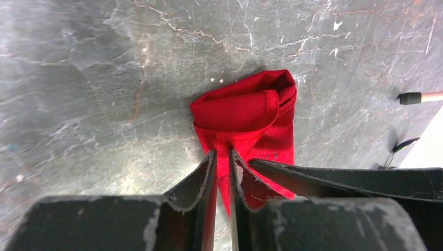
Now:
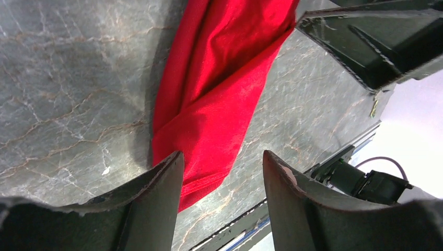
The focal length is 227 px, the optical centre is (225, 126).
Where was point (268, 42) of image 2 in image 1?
moved
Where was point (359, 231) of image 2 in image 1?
on the gripper
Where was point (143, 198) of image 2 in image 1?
on the gripper
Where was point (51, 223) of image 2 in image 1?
on the gripper
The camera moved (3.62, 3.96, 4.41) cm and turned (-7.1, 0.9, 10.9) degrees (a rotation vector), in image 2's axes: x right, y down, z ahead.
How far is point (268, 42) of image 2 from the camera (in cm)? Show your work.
Match in image 1: it moved, so can't triangulate
Depth ~ 17.3 cm
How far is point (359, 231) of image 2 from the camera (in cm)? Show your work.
Match in image 1: it moves with the camera, so can't triangulate
Depth ~ 4.7 cm
